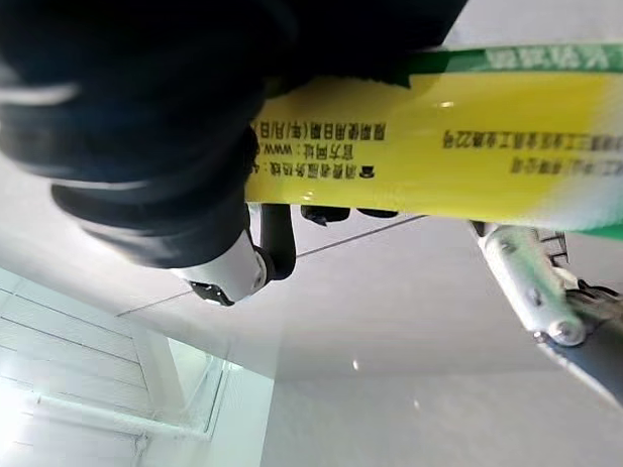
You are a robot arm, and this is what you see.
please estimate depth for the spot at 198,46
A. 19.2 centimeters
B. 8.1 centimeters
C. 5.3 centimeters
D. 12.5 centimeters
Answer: C
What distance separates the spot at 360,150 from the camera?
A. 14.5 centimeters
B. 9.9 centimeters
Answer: B
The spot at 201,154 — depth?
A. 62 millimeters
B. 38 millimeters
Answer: A
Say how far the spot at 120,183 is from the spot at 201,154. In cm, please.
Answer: 1.7 centimeters.
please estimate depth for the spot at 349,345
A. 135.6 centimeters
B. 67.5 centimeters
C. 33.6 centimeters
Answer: A
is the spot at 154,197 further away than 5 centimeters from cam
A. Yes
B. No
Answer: A
